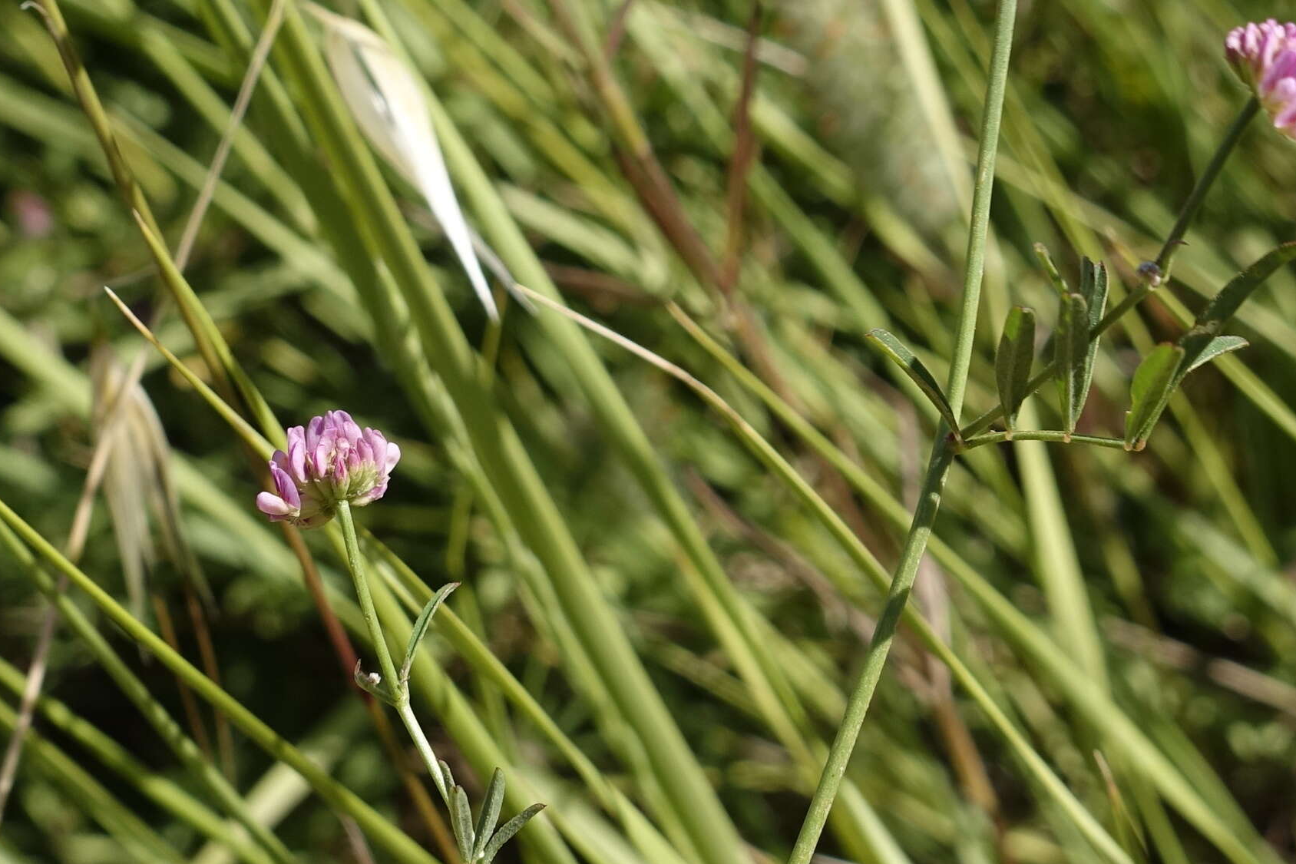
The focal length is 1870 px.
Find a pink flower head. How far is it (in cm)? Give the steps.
Pixel: (327, 471)
Edges: (256, 507), (387, 439)
Apparent span = sqrt((387 - 256)**2 + (507 - 439)**2) = 148 px
Physical span ~ 1.4 cm
Depth = focal length * physical span / apparent span = 1870 * 1.4 / 148 = 17.7 cm
